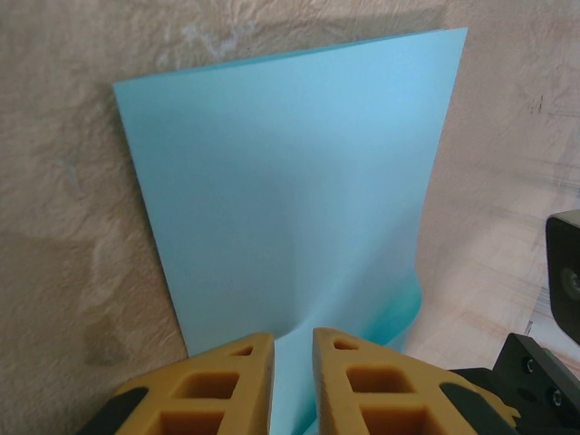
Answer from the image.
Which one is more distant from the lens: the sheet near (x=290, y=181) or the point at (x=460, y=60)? the point at (x=460, y=60)
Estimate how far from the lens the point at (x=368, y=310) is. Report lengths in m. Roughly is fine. ~0.13 m
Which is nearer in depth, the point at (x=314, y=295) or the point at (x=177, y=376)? the point at (x=177, y=376)
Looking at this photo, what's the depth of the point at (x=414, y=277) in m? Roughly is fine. ~0.15 m
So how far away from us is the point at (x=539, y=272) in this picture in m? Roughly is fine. ~0.47 m
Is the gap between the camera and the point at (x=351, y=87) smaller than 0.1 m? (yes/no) yes
